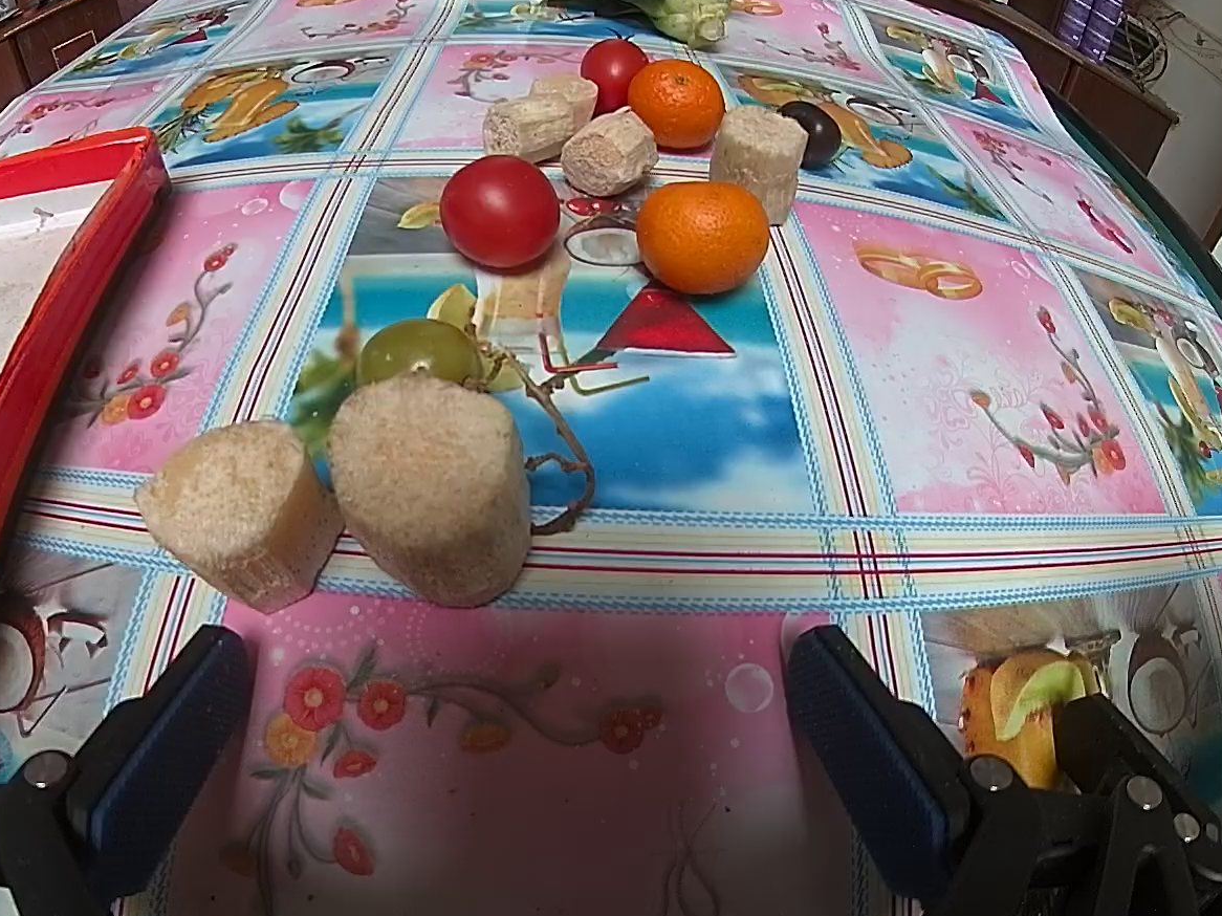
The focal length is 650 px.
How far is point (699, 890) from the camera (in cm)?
8.5
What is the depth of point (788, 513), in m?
0.13
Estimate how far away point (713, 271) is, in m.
0.15
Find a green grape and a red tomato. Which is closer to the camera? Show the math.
Green grape: at (413, 346), depth ≈ 12.5 cm
Red tomato: at (501, 214), depth ≈ 15.6 cm
Comparison: 12.5 < 15.6
Answer: green grape
